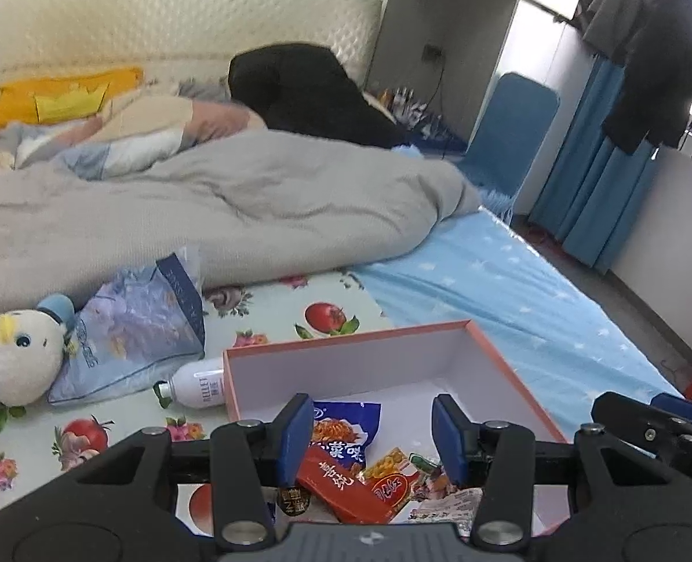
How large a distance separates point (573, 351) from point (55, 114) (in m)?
1.685

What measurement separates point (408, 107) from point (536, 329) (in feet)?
5.628

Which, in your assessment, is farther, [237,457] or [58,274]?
[58,274]

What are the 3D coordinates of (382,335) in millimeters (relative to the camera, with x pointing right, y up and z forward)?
(45, -68, 541)

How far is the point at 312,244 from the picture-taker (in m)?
0.780

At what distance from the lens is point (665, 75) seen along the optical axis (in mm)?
1021

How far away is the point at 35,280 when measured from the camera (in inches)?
21.09

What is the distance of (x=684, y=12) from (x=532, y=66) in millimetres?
1005

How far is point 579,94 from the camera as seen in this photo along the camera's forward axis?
208.9cm

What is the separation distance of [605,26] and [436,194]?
1.046 metres

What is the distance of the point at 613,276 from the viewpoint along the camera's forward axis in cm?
226.2

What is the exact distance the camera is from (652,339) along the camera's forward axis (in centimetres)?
190.5

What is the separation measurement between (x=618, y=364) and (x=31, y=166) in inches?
52.73

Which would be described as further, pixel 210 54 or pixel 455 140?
pixel 455 140

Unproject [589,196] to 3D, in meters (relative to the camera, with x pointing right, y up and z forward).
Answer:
(1.403, 0.508, 2.203)

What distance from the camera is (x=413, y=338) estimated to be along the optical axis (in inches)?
22.23

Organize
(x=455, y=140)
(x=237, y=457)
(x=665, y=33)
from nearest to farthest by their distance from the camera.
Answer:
(x=237, y=457) < (x=665, y=33) < (x=455, y=140)

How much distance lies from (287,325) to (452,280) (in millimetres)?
381

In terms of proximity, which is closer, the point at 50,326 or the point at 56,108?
the point at 50,326

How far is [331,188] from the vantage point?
0.925m

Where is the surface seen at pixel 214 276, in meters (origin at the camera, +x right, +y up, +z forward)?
(-0.214, 0.008, 0.686)

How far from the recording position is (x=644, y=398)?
676 mm

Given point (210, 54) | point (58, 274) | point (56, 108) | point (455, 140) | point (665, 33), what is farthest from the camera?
point (455, 140)
